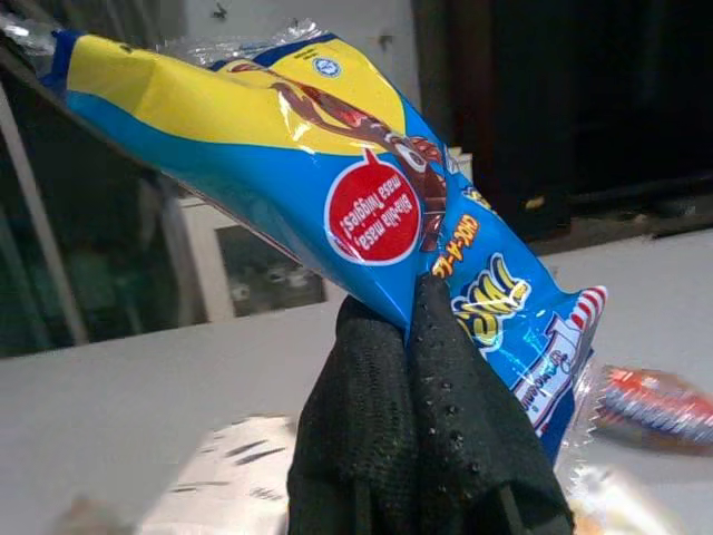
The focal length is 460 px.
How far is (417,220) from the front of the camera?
0.097 meters

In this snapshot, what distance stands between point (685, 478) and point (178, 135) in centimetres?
39.2

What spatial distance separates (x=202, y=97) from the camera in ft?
0.230

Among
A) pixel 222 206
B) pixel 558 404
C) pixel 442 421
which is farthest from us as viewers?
pixel 558 404

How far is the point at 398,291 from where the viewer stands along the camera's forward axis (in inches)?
3.27

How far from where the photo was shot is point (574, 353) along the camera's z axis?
4.72 inches

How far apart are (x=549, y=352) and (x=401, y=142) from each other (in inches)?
2.59

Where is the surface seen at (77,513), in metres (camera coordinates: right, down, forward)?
(-0.225, 0.197, 0.358)

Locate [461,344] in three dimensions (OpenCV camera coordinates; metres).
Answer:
(0.016, 0.013, 0.072)

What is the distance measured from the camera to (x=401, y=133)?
0.114m

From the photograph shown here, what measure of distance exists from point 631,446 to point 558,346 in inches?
12.09

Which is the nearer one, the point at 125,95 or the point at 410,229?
the point at 125,95

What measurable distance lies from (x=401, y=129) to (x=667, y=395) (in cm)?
34.3

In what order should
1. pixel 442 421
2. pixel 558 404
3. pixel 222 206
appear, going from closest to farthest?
pixel 442 421 → pixel 222 206 → pixel 558 404

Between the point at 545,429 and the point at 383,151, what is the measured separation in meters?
0.077

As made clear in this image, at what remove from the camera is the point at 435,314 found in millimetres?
81

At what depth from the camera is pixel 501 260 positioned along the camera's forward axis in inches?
4.99

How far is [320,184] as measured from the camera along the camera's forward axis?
0.079 metres

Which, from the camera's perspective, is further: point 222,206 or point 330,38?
point 330,38

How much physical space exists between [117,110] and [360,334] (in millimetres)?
52

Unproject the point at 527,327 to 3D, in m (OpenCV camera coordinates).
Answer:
(0.044, 0.016, 0.118)

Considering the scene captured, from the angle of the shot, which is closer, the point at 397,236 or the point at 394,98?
the point at 397,236

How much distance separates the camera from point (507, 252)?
13.0 cm
